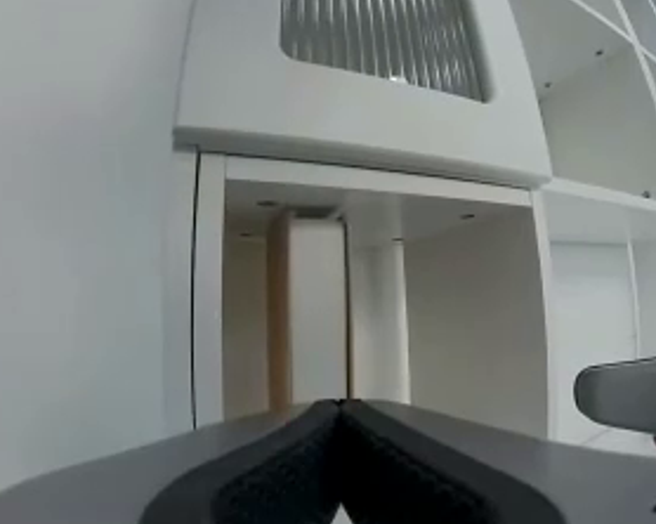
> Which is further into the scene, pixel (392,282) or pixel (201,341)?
pixel (392,282)
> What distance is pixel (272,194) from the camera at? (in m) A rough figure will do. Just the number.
0.23
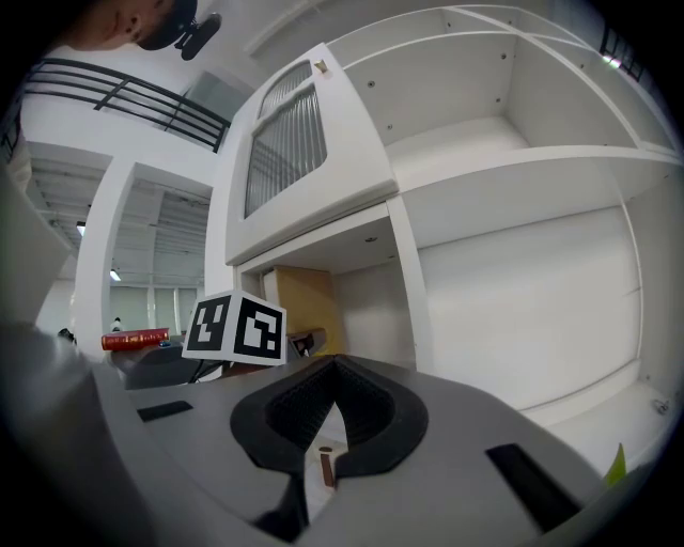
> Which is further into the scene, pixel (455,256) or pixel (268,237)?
pixel (455,256)
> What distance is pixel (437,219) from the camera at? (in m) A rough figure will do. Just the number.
0.19
